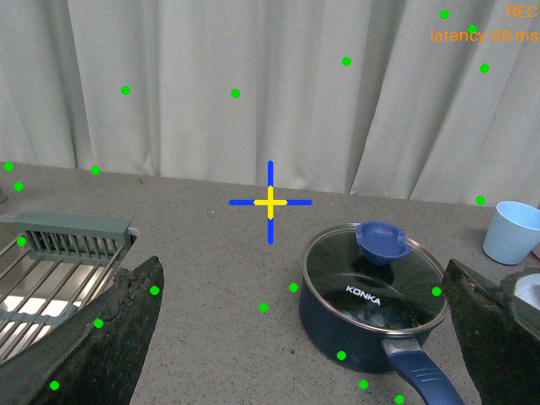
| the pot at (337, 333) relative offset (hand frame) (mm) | 62 right / 223 down / 160 forward |
